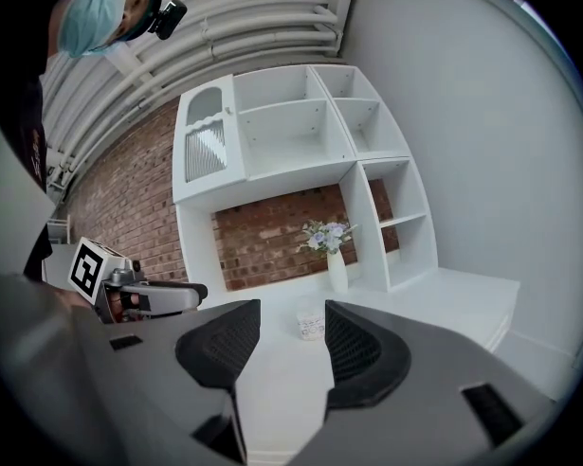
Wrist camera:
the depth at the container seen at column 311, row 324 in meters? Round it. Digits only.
0.34
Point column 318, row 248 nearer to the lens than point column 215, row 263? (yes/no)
Yes.
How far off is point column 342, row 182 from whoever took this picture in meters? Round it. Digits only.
0.66
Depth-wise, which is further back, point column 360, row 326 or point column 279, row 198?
point column 279, row 198
